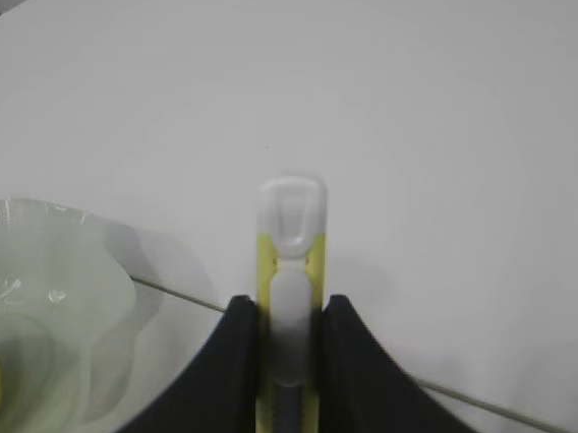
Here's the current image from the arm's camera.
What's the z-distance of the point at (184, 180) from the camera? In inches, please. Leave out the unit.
16.9
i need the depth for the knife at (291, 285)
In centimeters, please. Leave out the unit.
10.5
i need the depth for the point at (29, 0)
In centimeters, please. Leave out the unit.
74.6
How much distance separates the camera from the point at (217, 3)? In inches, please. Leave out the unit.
26.4
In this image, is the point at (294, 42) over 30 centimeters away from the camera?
yes
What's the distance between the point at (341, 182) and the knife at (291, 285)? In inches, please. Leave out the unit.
12.2
